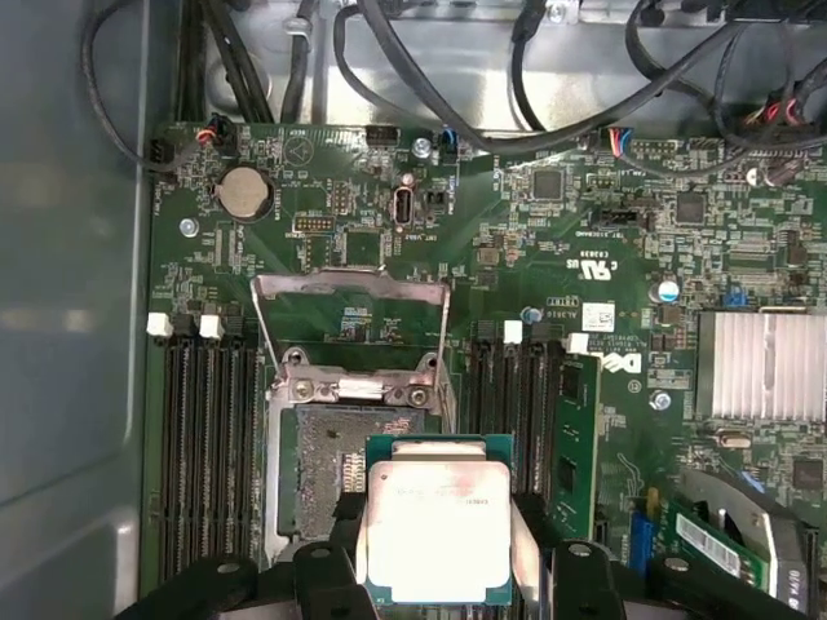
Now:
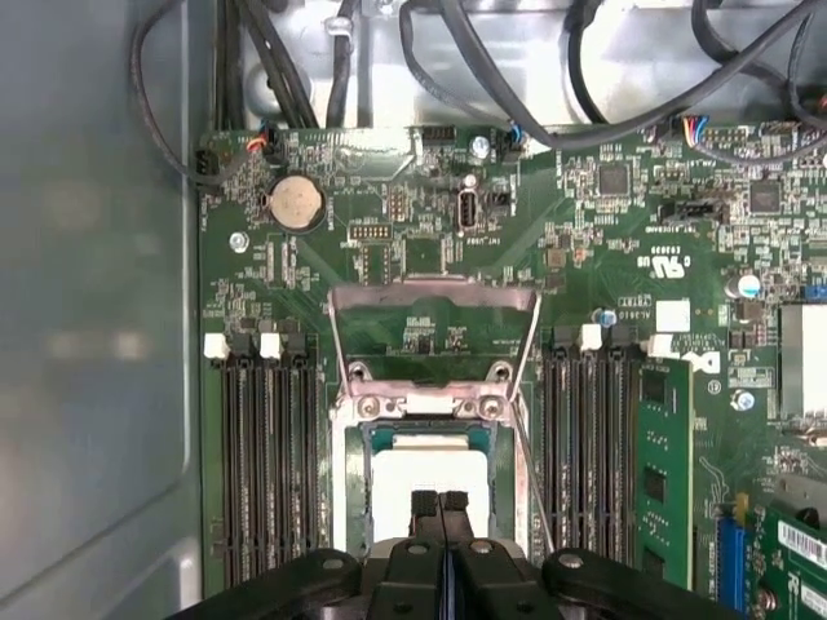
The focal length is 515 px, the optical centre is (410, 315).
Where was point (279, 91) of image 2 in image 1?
[237, 85]
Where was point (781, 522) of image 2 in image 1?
[679, 514]
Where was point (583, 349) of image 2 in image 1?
[506, 343]
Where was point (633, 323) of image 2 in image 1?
[558, 322]
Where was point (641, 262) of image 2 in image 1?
[570, 264]
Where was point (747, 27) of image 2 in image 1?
[681, 46]
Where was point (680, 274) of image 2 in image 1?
[607, 277]
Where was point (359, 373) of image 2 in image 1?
[297, 358]
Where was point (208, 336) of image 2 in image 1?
[152, 315]
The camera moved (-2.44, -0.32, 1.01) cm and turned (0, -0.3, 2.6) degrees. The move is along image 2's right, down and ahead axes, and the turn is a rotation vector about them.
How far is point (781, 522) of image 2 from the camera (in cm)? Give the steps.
Same point in image 1: (679, 514)
Lens distortion: small
With the camera's turn undone = (679, 514) rotated by (0, 0.3, -2.6) degrees = (691, 502)
Disparity in x = 691 - 781 = -90 px
Pixels from centre = 691 - 410 = 281 px
Depth = (focal length * move right - pixels from centre * move ahead) / disparity = (515 * (-2.44) - 281 * 1.01) / (-90) = (-1256.6 - 283.81) / (-90) = -1540.41 / (-90) = 17.1 cm
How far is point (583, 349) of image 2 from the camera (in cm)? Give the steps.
Same point in image 1: (506, 343)
Lens distortion: small
With the camera's turn undone = (506, 343) rotated by (0, 0.3, -2.6) degrees = (510, 339)
Disparity in x = 510 - 583 = -73 px
Pixels from centre = 510 - 410 = 100 px
Depth = (focal length * move right - pixels from centre * move ahead) / disparity = (515 * (-2.44) - 100 * 1.01) / (-73) = (-1256.6 - 101) / (-73) = -1357.6 / (-73) = 18.6 cm
